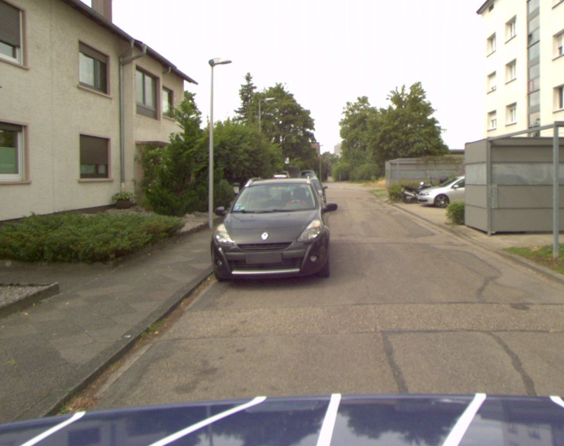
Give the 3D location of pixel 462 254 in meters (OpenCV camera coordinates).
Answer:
(3.80, 0.66, 8.53)

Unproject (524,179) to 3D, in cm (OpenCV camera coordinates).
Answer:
(573, -101, 924)

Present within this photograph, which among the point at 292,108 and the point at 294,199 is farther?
the point at 292,108

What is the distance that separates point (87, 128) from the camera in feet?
44.5

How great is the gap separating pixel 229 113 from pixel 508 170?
18.2 m

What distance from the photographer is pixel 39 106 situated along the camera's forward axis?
1150 cm

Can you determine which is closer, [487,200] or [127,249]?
[127,249]

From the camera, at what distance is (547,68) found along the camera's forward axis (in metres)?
20.8

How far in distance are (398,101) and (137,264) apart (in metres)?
25.5

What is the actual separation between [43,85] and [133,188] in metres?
4.94

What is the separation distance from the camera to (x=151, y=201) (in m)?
12.8

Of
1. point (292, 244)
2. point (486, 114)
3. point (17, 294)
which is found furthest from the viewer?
point (486, 114)

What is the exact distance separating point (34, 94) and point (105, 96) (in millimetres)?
3634

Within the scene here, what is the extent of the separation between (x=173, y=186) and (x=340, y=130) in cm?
4894

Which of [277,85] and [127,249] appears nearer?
[127,249]

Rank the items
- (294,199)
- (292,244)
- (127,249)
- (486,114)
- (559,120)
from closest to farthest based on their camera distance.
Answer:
(292,244) → (127,249) → (294,199) → (559,120) → (486,114)

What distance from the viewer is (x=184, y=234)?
1058 cm

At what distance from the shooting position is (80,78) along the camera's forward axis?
13824mm

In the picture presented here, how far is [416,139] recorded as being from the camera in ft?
89.8

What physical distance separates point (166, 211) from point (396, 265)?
23.6 feet

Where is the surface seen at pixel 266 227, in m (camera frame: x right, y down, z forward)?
(-0.15, 0.05, 6.12)

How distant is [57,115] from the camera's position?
1219 cm

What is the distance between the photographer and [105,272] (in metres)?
7.12
